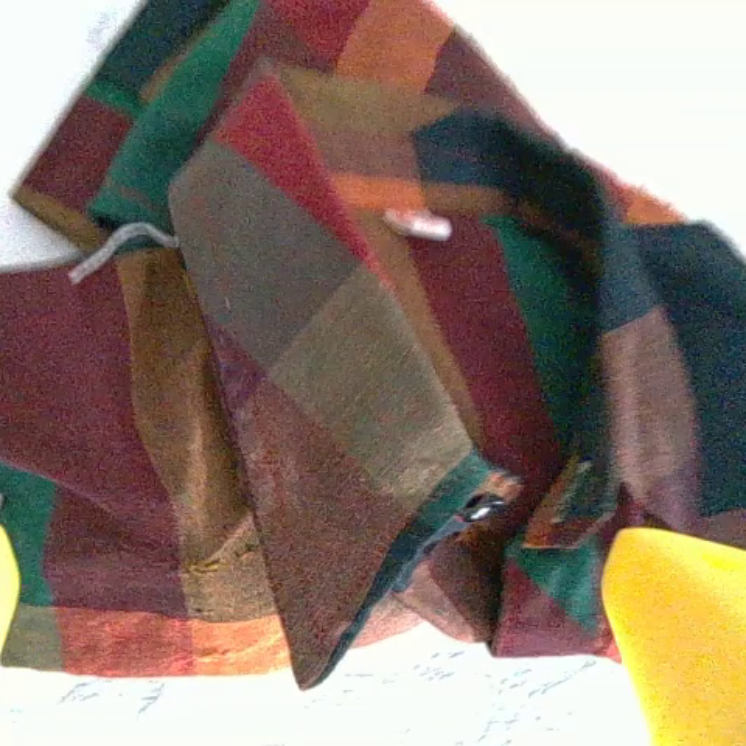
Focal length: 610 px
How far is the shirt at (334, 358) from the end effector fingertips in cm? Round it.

6cm.

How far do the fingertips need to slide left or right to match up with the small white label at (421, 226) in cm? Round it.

Right: 3cm.

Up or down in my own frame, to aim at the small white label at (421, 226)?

Up.

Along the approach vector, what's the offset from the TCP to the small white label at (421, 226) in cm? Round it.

12cm.

